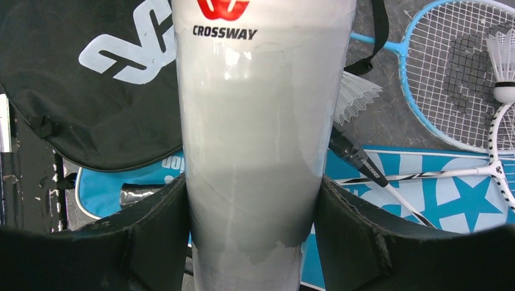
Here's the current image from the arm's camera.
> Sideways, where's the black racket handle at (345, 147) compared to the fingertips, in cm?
9.2cm to the right.
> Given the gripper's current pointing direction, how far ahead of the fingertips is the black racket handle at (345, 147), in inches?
~3.4in.
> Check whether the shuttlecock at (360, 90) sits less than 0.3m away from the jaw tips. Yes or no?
Yes.
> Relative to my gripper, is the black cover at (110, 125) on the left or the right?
Left.
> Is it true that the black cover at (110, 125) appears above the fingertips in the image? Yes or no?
Yes.
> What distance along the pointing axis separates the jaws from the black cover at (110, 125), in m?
~0.107m.
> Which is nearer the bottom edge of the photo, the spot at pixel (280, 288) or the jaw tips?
The spot at pixel (280, 288).
